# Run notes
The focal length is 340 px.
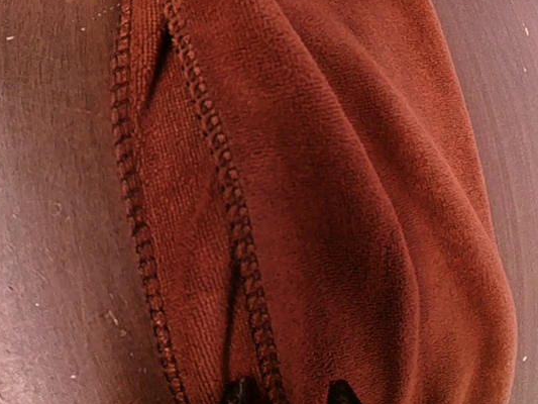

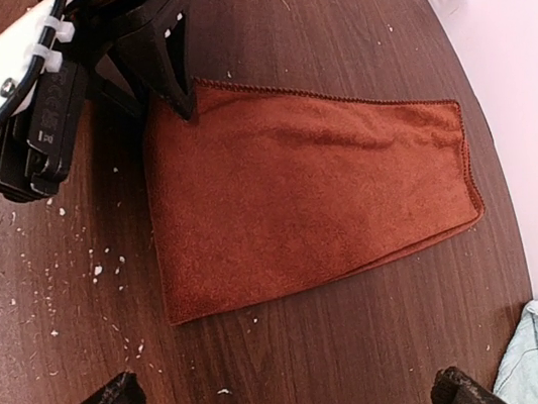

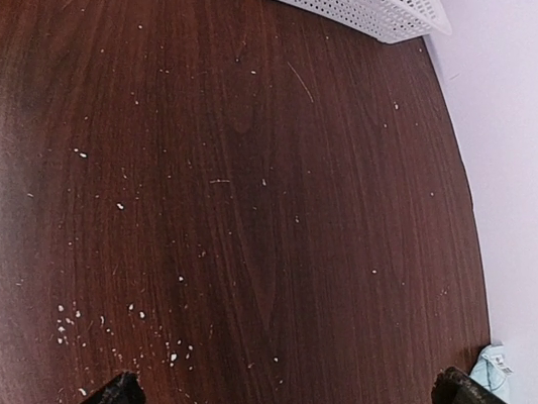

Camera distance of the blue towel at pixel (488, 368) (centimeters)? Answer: ~41.3 centimeters
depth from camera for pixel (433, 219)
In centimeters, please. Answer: ~44.5 centimeters
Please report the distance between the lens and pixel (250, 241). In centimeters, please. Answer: ~29.4 centimeters
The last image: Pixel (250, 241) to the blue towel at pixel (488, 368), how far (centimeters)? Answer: ~43.9 centimeters
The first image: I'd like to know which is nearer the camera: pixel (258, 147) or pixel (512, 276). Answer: Pixel (258, 147)
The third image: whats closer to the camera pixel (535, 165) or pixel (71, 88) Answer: Pixel (71, 88)
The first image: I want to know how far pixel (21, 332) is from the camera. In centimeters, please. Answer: ~7.3 centimeters
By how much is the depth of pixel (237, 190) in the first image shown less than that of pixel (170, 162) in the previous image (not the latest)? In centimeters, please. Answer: 10.8 centimeters
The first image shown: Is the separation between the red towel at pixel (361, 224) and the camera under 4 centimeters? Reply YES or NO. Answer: NO
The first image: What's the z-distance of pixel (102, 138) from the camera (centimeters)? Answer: ~8.7 centimeters
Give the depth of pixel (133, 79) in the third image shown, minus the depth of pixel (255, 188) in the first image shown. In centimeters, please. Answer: 18.3 centimeters
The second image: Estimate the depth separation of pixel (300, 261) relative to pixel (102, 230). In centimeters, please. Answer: ~3.4 centimeters
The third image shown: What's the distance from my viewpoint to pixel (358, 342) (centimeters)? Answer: ~32.5 centimeters
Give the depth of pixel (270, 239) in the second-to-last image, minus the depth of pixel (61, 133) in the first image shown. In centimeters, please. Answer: 13.0 centimeters
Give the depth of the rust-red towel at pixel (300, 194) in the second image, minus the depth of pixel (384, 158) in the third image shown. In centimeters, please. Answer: -18.4 centimeters
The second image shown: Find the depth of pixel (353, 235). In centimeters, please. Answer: ~23.8 centimeters
